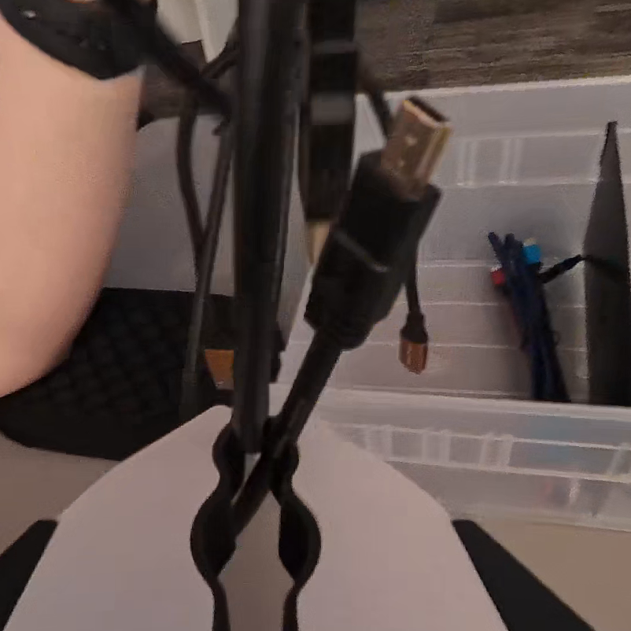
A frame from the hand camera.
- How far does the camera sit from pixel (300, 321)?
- 34.5 cm
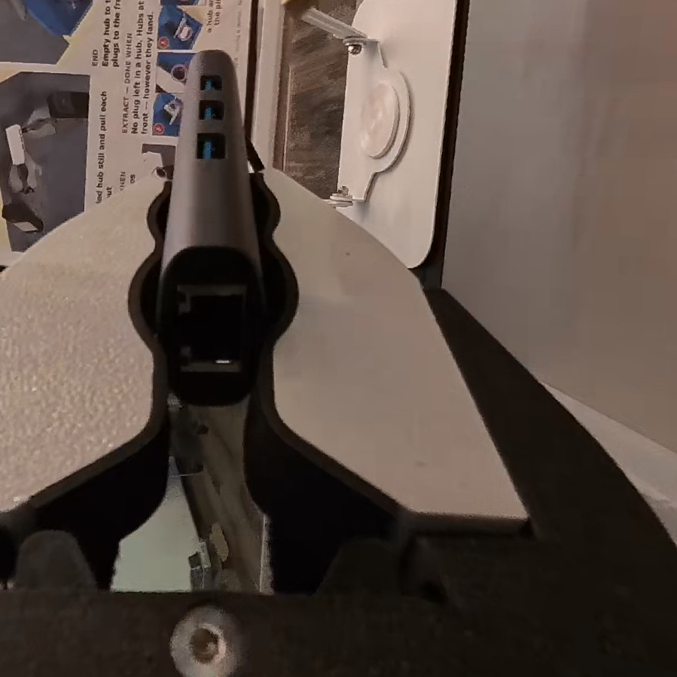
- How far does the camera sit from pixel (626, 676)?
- 6.4 cm
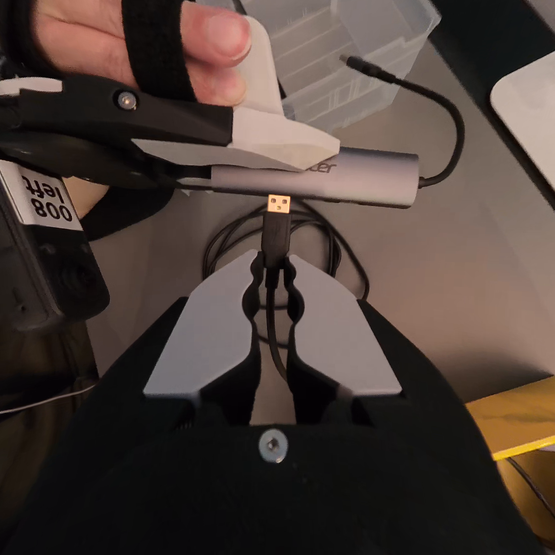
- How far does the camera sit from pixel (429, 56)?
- 31.6 cm
